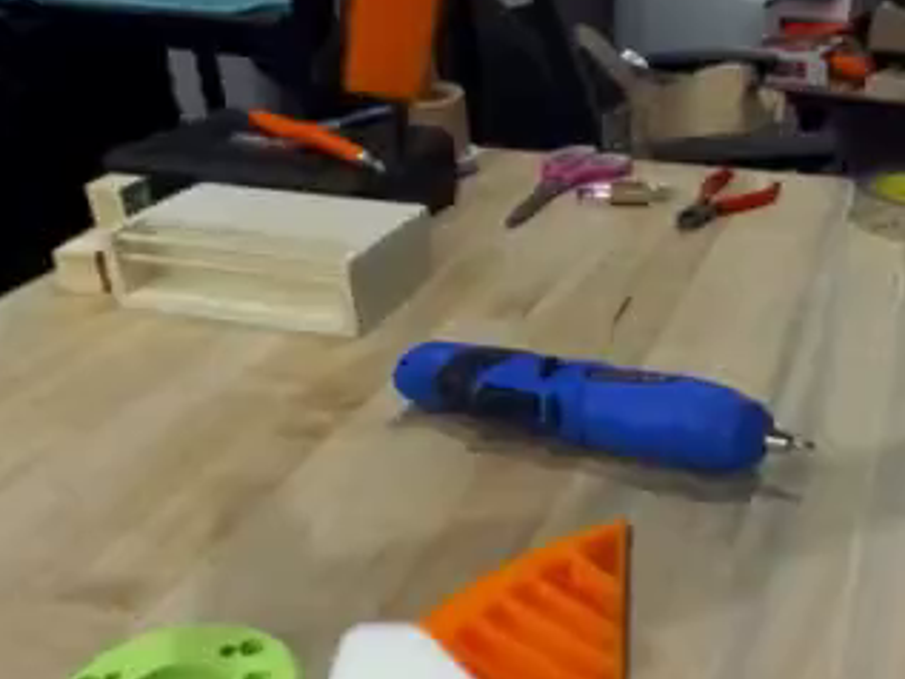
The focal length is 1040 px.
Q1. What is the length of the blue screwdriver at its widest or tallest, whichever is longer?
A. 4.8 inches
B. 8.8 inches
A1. B.

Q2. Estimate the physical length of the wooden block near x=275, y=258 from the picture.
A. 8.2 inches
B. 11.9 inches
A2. A.

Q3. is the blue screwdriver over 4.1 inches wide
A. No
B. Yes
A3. A.

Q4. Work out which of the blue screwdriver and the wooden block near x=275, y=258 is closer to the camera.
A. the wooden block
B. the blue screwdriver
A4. B.

